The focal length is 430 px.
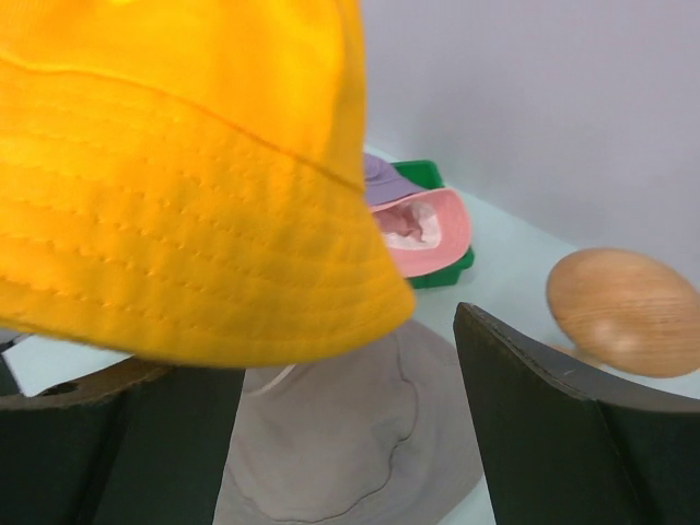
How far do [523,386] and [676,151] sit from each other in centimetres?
55.2

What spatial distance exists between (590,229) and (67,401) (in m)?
0.694

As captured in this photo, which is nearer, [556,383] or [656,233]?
[556,383]

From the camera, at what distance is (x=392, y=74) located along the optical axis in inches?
29.17

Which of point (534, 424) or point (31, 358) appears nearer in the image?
point (534, 424)

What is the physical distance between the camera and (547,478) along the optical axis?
79 mm

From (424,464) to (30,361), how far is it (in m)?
0.572

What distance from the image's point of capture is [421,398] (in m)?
0.270

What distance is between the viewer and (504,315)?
1.911 feet

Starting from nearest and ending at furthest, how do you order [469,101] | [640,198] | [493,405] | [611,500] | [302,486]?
[611,500] < [493,405] < [302,486] < [640,198] < [469,101]

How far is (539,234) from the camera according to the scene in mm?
687

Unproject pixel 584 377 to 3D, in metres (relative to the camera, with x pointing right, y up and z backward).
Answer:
(0.045, -0.024, -0.082)

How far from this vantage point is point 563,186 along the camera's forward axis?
624mm

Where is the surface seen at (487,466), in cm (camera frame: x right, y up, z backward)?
(3.7, -5.8, -11.5)

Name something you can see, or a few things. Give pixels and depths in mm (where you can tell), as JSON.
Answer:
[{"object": "grey hat", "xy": [340, 461], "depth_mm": 240}, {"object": "lavender hat", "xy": [383, 176], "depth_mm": 681}, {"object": "pink hat", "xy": [421, 230], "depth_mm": 640}, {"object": "orange hat", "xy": [187, 164]}, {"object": "bin", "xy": [438, 176], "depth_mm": 703}]

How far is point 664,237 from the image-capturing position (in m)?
0.558

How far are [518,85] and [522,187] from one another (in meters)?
0.160

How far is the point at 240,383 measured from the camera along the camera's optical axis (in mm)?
139
